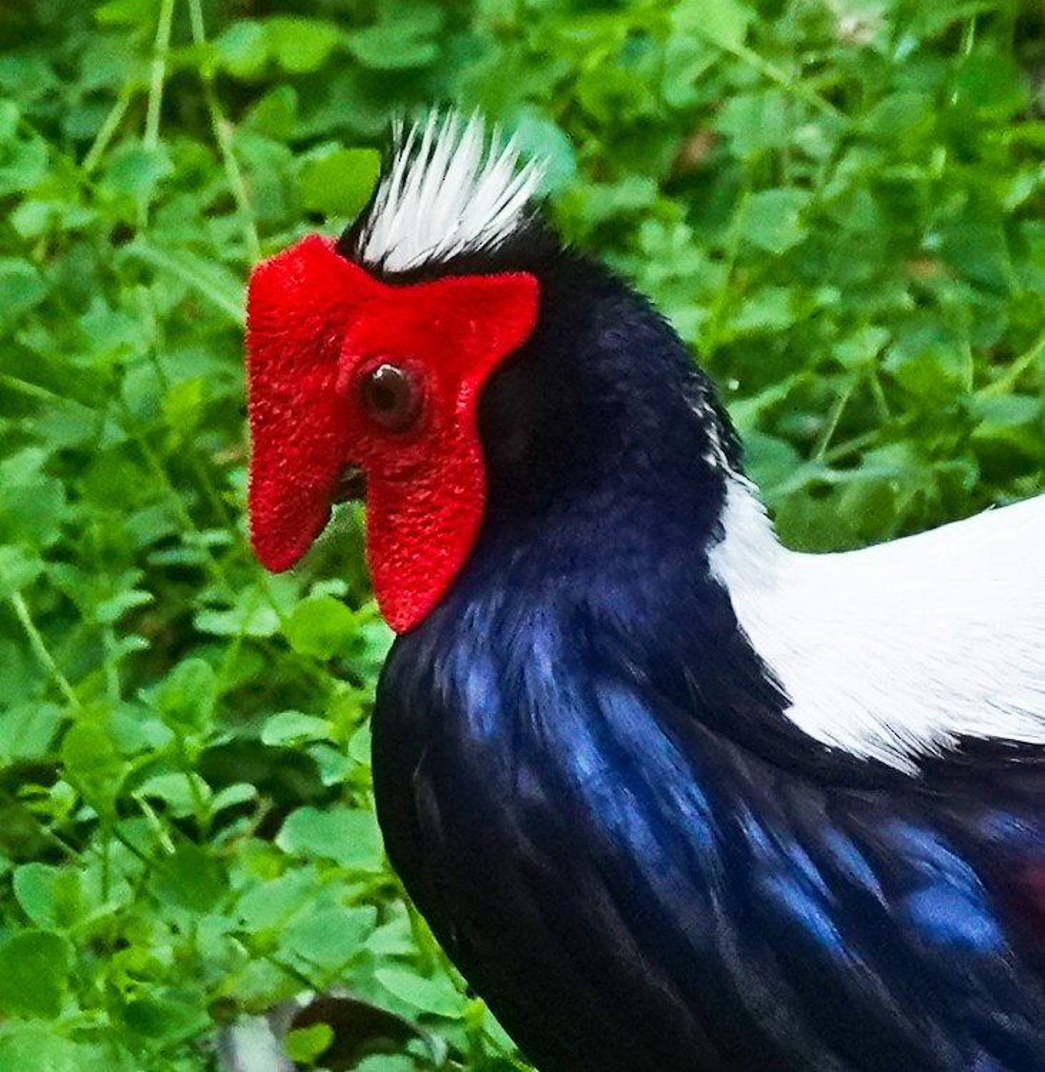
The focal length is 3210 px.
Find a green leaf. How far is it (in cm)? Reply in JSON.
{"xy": [333, 836], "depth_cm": 55.0}
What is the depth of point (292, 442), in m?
0.466
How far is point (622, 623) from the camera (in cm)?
43.6
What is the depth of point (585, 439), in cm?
44.2
